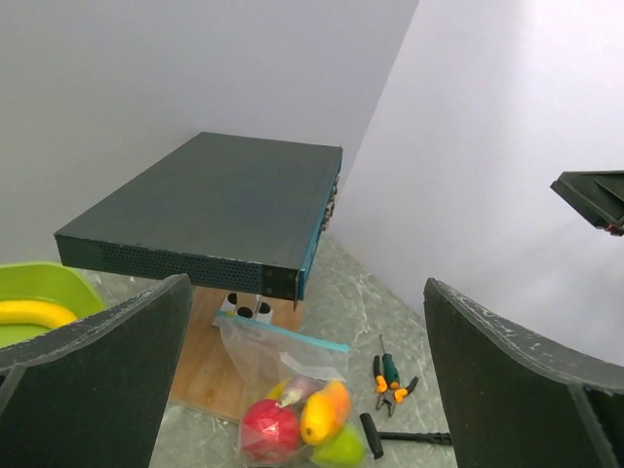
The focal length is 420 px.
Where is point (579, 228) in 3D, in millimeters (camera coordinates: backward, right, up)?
(-780, 510, 10)

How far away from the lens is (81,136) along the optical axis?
72.2cm

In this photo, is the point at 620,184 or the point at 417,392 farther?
the point at 417,392

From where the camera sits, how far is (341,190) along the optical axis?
123.7cm

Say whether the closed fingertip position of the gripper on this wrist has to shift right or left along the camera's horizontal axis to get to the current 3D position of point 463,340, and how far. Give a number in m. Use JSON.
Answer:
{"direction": "right", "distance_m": 0.040}

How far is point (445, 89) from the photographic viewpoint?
96.5 centimetres

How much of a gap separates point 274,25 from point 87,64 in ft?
1.15

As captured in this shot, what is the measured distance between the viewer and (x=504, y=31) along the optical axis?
0.85 metres

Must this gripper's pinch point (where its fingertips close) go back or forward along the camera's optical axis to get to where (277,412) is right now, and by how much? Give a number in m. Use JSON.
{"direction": "forward", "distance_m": 0.393}

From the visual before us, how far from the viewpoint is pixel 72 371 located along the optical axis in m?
0.08

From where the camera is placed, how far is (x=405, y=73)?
1.04 meters

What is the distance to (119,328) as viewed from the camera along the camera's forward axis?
0.321 ft

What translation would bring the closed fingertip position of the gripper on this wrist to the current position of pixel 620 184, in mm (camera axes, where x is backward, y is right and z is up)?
(-297, 339, 72)

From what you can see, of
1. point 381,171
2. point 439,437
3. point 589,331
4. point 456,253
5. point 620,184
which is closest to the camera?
point 620,184

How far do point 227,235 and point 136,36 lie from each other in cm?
41.8

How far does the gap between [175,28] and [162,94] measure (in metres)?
0.11

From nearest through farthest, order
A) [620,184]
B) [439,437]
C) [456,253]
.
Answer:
[620,184] → [439,437] → [456,253]

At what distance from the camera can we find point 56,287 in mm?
687

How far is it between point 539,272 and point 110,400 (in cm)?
90.6

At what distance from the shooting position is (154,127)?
0.79 metres

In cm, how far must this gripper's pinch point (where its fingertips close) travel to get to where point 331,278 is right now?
93.1

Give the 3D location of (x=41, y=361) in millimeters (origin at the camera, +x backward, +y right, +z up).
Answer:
(-75, -48, -22)

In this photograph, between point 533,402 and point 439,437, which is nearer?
point 533,402

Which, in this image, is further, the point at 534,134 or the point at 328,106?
the point at 328,106

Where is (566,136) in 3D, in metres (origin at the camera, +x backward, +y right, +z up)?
(-0.783, 0.486, 0.187)

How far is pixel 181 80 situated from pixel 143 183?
261mm

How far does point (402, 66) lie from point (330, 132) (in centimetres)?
24.1
